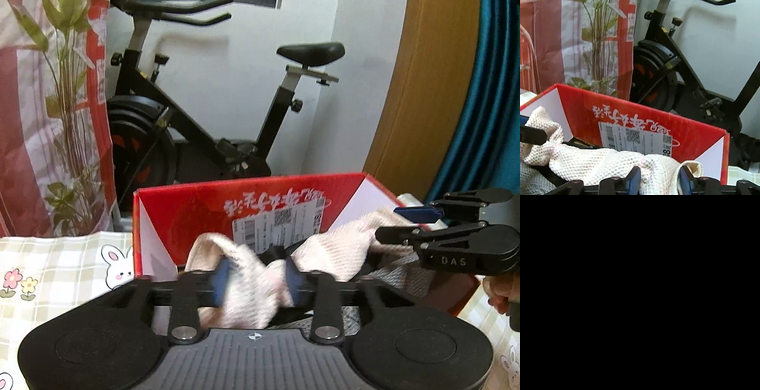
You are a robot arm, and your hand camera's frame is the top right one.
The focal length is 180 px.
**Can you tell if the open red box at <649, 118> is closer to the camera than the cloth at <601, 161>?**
no

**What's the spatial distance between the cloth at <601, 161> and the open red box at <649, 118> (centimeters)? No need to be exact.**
Around 11 cm, point to point.

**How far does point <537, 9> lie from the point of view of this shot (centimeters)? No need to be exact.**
48 cm or so.

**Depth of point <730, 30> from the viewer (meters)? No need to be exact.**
Approximately 0.91 m.

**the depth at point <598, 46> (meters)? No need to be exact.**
It's 0.75 m away.

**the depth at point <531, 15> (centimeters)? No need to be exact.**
Close to 47 cm.

